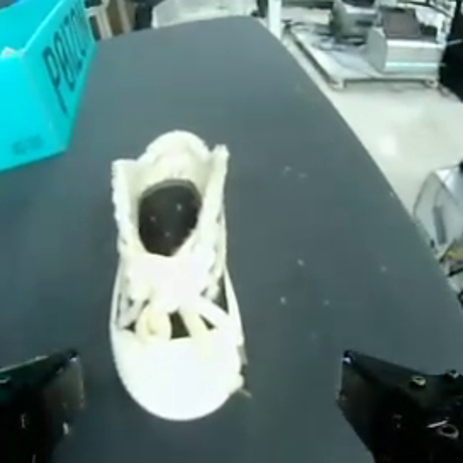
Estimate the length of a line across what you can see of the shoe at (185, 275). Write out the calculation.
Physical span ~ 7.7 cm
Endpoints: (115, 281), (227, 272)
Span in pixels = sqrt((227 - 115)**2 + (281 - 272)**2) = 112 px
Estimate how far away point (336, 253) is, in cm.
31.5
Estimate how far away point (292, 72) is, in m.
0.52
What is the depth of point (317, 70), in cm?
189.2
